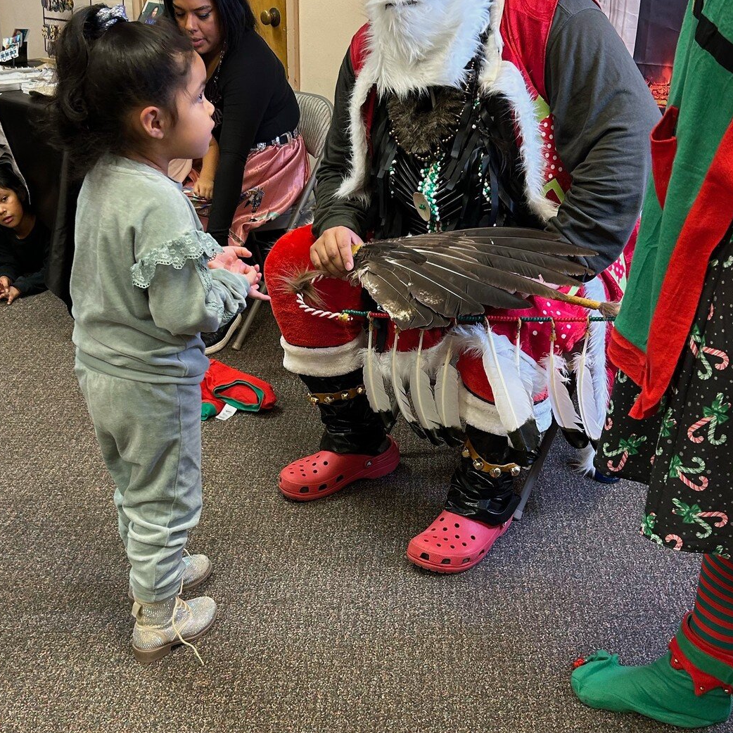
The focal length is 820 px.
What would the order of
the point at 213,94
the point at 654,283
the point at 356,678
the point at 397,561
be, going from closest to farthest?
the point at 654,283 → the point at 356,678 → the point at 397,561 → the point at 213,94

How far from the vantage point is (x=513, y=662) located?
143cm

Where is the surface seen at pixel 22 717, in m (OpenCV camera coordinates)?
(-0.55, 0.56, 1.31)

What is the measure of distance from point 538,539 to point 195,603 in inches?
28.7

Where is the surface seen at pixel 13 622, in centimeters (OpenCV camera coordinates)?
(-65, 47, 152)

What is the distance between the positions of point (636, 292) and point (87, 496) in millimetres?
1360

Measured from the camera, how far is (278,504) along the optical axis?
6.12 feet

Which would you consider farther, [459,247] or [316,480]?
[316,480]

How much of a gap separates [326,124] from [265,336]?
28.7 inches

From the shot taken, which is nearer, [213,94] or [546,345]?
[546,345]

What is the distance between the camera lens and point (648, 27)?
7.40 ft

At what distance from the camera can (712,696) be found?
125cm

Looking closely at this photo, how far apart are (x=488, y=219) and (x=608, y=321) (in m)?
0.30

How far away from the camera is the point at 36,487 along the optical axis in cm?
192

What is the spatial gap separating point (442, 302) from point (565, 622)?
68cm

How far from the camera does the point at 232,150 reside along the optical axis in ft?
7.84

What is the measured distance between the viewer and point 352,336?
1.74 meters

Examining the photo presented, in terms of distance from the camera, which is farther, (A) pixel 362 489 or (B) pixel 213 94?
(B) pixel 213 94

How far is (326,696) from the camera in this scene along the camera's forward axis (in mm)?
1350

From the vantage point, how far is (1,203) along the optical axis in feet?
9.83

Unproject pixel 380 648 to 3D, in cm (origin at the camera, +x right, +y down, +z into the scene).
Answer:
(3, 50, 145)

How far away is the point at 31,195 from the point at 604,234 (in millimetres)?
2355

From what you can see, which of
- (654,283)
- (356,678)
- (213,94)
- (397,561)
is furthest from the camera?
(213,94)
